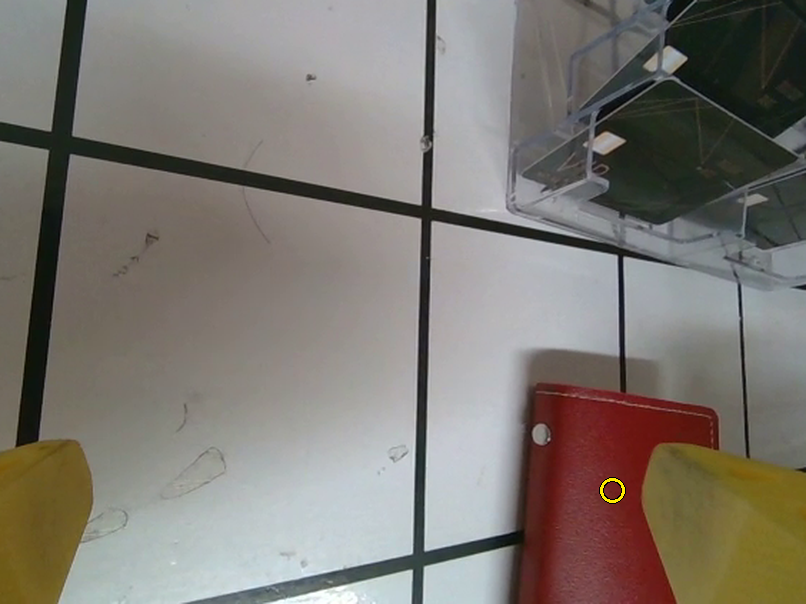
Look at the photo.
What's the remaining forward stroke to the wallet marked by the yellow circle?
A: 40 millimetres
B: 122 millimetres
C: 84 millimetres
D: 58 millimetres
D
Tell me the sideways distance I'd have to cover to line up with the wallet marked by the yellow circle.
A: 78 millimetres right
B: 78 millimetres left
A
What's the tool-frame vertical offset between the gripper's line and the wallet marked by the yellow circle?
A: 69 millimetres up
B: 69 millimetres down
B
